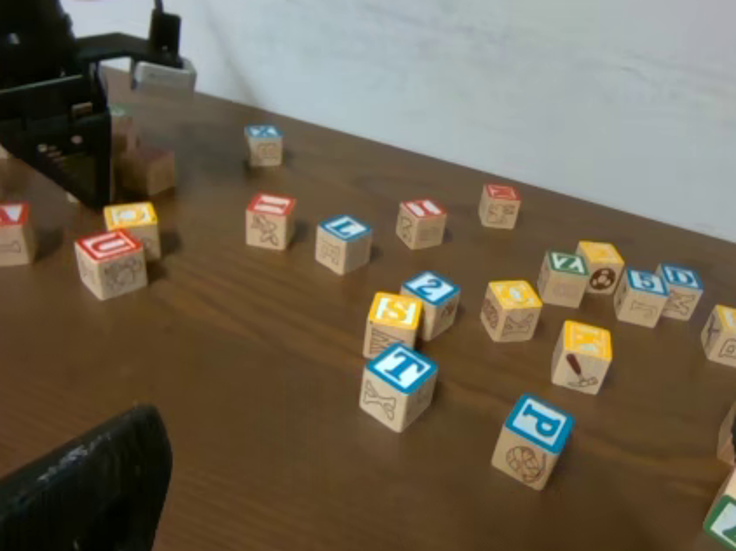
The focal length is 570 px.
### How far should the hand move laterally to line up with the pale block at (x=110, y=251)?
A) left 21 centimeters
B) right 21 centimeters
A)

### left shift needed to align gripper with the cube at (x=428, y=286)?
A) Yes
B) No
A)

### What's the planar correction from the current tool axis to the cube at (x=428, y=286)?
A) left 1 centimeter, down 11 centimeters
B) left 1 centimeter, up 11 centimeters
A)

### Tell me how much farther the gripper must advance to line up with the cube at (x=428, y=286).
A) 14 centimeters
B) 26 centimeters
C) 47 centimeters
B)

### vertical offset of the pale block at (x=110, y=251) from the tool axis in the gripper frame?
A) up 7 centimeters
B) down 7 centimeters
B)

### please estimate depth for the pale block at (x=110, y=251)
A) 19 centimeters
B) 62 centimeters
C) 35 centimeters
C)

